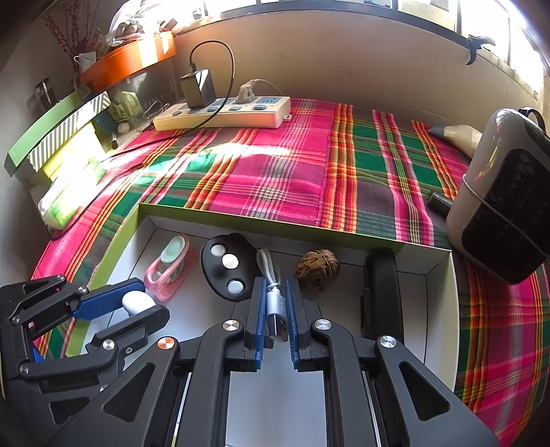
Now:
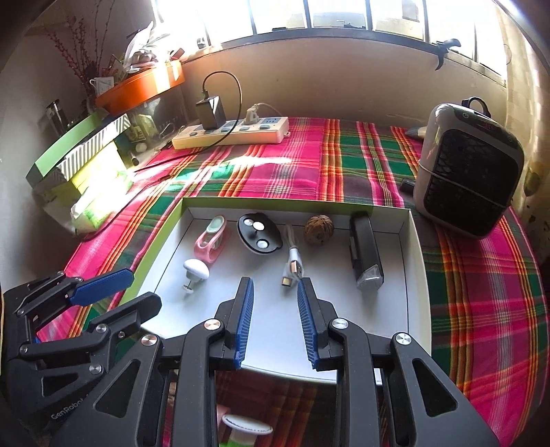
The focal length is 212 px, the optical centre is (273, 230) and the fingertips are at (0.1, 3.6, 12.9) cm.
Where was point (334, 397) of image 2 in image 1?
out of view
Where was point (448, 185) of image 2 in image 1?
[497, 219]
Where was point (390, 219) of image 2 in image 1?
[420, 258]
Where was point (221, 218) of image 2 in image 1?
[182, 240]
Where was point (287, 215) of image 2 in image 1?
[276, 240]
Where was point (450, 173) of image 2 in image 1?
[503, 205]
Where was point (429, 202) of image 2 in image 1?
[468, 236]
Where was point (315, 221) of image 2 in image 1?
[313, 259]
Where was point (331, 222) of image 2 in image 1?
[336, 261]
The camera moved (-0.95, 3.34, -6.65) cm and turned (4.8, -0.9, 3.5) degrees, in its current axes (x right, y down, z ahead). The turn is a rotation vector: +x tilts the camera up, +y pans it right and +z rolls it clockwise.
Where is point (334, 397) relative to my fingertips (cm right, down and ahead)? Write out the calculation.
Same point in image 1: out of view, so can't triangulate
Estimated depth ≈ 11.0 cm
Right of the camera ≈ 4.3 cm
Down from the camera ≈ 11.7 cm
From the fingertips = (right, down, depth) - fingertips = (4.3, 11.7, 11.0) - (0.1, 3.6, 12.9) = (4.2, 8.1, -1.9) cm
Between the fingers? no
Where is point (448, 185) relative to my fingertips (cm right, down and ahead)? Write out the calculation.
Same point in image 1: (497, 219)
Lens distortion: too large to triangulate
Estimated depth ≈ 14.7 cm
Right of the camera ≈ 16.7 cm
Down from the camera ≈ -4.4 cm
From the fingertips = (right, down, depth) - fingertips = (16.7, -4.4, 14.7) - (0.1, 3.6, 12.9) = (16.6, -8.0, 1.8) cm
Between the fingers? no
